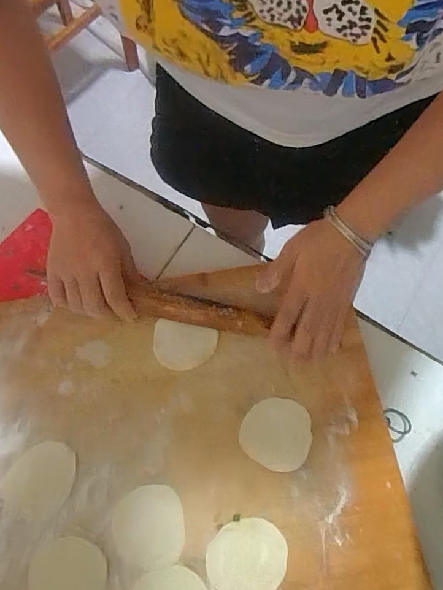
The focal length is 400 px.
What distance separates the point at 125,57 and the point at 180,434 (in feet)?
4.92

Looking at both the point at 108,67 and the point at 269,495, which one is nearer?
the point at 269,495

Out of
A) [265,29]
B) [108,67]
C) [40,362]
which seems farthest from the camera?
[108,67]

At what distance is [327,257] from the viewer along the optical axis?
0.40 metres

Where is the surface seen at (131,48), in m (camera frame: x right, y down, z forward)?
(-0.327, -0.896, 1.440)

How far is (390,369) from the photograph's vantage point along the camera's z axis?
17.94 inches

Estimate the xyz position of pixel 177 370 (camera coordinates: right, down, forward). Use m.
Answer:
(-0.047, 0.080, 0.420)

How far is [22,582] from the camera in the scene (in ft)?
1.18

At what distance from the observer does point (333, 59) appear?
9.98 inches

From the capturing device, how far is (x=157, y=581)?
1.181ft

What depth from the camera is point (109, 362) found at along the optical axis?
1.393ft

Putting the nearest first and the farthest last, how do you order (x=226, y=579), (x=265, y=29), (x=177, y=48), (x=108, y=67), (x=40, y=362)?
(x=265, y=29)
(x=177, y=48)
(x=226, y=579)
(x=40, y=362)
(x=108, y=67)

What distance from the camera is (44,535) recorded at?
370 mm

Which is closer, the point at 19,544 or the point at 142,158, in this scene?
the point at 19,544

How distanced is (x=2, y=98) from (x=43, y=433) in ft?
1.06

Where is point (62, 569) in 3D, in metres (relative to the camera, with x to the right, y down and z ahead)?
(-0.145, 0.251, 0.362)

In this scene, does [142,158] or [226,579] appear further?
[142,158]

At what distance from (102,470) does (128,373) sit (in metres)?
0.10

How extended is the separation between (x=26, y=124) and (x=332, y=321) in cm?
35.6

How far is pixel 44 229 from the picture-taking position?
0.50 m

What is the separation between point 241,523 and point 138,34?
0.43 metres

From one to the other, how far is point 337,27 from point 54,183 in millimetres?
288

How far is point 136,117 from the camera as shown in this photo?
150.9cm
